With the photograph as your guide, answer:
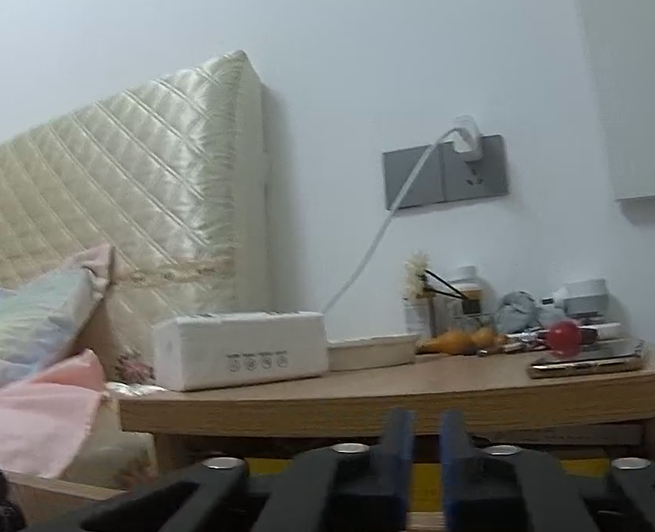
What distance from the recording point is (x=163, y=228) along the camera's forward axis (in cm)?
80.5

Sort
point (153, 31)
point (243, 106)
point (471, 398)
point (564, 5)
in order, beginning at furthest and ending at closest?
1. point (153, 31)
2. point (243, 106)
3. point (564, 5)
4. point (471, 398)

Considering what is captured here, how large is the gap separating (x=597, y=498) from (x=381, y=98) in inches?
31.58

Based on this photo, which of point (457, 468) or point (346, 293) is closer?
point (457, 468)

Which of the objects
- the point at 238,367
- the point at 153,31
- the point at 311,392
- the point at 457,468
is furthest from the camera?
the point at 153,31

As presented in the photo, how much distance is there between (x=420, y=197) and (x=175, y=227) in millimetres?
345

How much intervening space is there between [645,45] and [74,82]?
42.03 inches

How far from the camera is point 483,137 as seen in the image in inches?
29.92

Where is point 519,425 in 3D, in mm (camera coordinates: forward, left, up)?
(296, -103, -88)

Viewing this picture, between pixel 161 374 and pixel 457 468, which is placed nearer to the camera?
pixel 457 468

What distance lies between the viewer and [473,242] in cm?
75.7

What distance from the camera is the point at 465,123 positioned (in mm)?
713

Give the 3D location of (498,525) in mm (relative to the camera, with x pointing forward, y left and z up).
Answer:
(84, -26, -42)

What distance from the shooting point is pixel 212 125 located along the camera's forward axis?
0.82m

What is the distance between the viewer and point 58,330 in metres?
0.72

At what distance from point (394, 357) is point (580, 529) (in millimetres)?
505

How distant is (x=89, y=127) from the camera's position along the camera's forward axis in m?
0.91

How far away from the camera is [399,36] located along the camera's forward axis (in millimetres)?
824

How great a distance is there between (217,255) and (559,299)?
448mm

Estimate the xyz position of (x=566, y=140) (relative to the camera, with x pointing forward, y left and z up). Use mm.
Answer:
(714, -313, 170)

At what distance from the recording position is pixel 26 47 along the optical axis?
1.21 meters

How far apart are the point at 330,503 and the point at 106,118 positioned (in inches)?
36.81

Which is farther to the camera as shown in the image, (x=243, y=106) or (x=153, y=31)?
(x=153, y=31)
